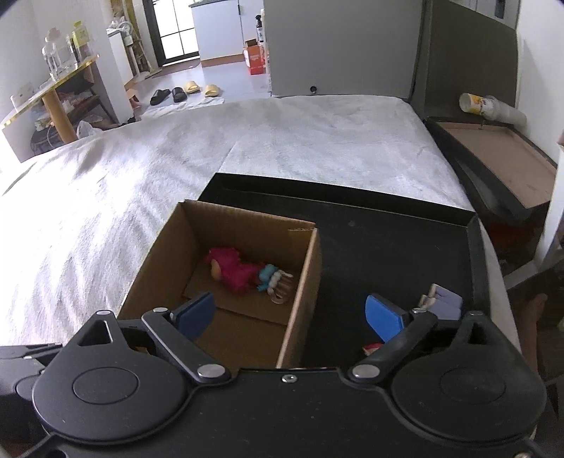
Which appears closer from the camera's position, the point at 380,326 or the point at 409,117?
the point at 380,326

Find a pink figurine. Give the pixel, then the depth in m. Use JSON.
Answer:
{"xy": [231, 268], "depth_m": 0.265}

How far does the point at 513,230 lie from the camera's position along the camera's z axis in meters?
0.465

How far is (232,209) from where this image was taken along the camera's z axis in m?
0.241

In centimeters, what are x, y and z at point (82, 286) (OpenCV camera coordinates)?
(-30.5, 8.0, 29.2)

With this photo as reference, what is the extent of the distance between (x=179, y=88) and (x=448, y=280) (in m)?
2.087

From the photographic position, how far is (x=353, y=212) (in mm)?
346

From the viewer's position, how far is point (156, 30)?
6.548 feet

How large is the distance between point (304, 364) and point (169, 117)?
2.140ft

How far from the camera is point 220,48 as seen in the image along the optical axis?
1999 millimetres

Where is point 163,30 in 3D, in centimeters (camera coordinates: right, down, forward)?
(-141.9, -226.5, 203.5)

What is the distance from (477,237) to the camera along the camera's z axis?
285mm

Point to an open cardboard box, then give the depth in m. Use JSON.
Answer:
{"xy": [307, 275], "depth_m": 0.201}

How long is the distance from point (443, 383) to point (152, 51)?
3.394 metres

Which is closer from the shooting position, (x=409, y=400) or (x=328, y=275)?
(x=409, y=400)

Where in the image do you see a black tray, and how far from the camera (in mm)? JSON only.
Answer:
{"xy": [388, 247], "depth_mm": 310}

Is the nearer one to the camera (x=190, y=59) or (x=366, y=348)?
(x=366, y=348)

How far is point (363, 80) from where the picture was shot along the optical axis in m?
1.308

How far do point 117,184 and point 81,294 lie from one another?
0.248 meters

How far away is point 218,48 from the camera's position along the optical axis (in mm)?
2000
